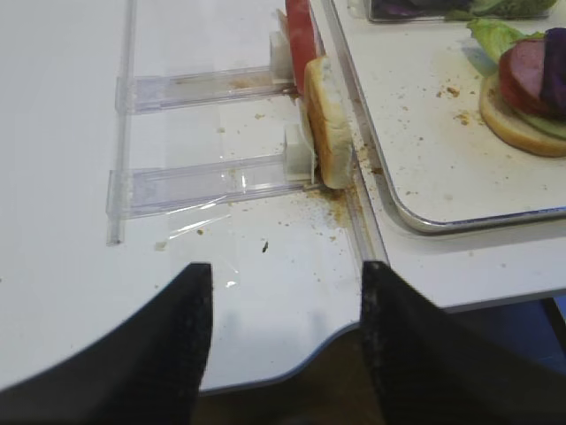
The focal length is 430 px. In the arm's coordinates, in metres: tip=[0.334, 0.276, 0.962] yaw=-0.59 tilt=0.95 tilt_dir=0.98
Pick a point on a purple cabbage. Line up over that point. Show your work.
Purple cabbage: pixel (553, 93)
Going straight down, the gripper lands at: (285, 398)
Offset right in the image ≈ 0.190 m
Offset up in the image ≈ 0.179 m
Image right, in the arm's axes = (cos(yaw), sin(yaw)) = (cos(-0.59), sin(-0.59)) = (0.831, -0.556)
Image up, in the arm's axes = (-sin(yaw), cos(yaw)) = (0.556, 0.831)
Move = offset right × image right + offset up × image up = 0.190 × (0.831, -0.556) + 0.179 × (0.556, 0.831) = (0.257, 0.043) m
Target = tip + move = (0.334, 0.276) + (0.257, 0.043) = (0.591, 0.319) m
Distance to move = √(0.257² + 0.043²) = 0.261 m
Lined up before moving (within 0.02 m)? 0.261 ≥ 0.02, so no
